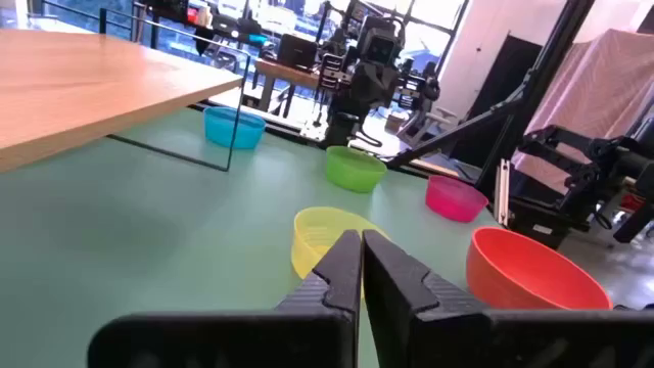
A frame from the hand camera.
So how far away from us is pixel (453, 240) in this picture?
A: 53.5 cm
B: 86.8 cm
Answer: A: 53.5 cm
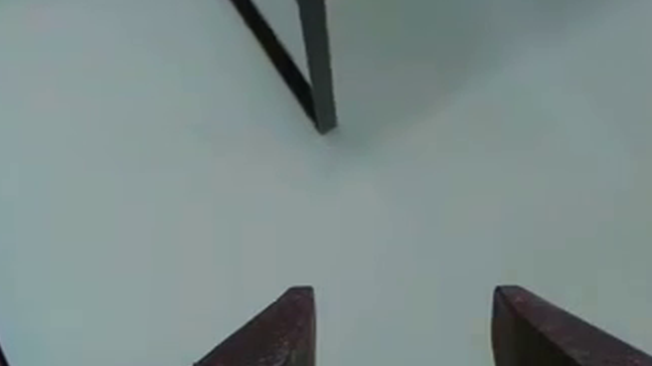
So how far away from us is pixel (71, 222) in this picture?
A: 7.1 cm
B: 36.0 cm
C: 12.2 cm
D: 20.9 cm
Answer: B: 36.0 cm
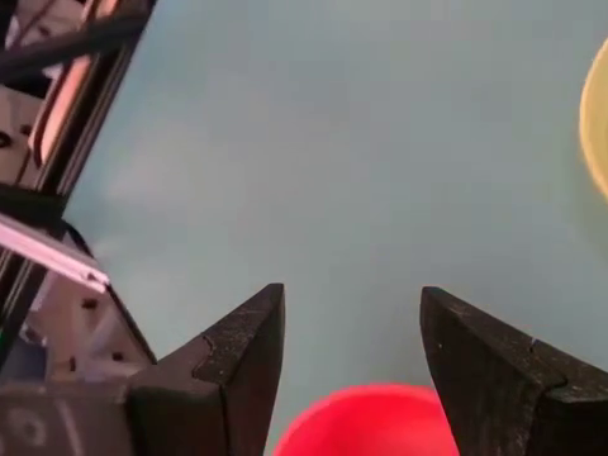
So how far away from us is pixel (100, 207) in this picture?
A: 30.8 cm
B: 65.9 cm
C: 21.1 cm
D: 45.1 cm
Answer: D: 45.1 cm
